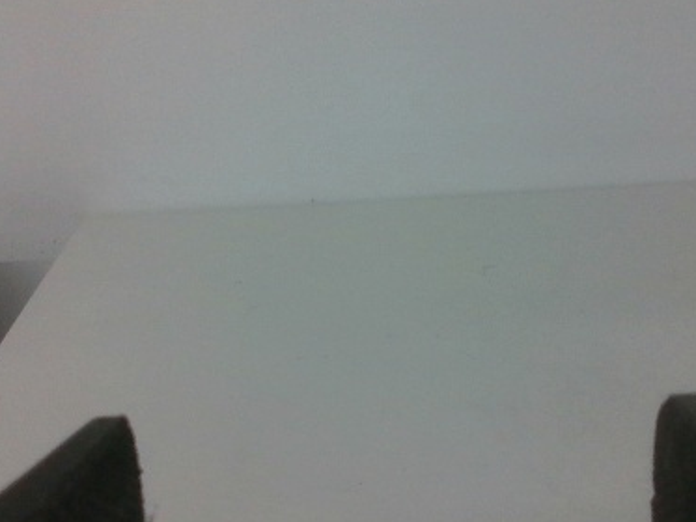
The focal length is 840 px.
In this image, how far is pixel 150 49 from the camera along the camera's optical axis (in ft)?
1.942

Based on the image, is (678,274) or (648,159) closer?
(678,274)

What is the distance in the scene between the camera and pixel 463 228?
59.2cm

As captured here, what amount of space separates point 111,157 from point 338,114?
171mm

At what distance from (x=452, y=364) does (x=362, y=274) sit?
0.381 feet

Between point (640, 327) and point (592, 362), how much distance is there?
0.150 feet

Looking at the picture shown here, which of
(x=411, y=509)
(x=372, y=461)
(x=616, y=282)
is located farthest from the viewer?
(x=616, y=282)

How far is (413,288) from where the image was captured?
0.517 m

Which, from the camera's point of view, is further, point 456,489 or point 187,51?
point 187,51

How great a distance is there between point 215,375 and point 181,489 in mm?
85

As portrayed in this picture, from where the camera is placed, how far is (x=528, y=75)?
23.46 inches

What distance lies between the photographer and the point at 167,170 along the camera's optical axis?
63.2 centimetres

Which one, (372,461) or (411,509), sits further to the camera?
(372,461)

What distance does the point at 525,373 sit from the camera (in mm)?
428

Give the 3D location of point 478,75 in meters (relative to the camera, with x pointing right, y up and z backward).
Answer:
(0.093, 0.132, -0.596)

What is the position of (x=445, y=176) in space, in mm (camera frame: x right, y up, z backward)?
(73, 64, -631)

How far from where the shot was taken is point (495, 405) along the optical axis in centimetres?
40.6

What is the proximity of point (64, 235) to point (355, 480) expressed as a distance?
383 mm

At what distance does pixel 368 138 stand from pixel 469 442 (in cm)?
29.4

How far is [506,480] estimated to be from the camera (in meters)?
0.360

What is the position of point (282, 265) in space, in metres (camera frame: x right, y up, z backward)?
(-0.043, -0.003, -0.556)

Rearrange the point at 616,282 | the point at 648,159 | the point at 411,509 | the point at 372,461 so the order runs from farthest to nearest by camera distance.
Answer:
the point at 648,159
the point at 616,282
the point at 372,461
the point at 411,509

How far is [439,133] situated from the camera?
0.615 m
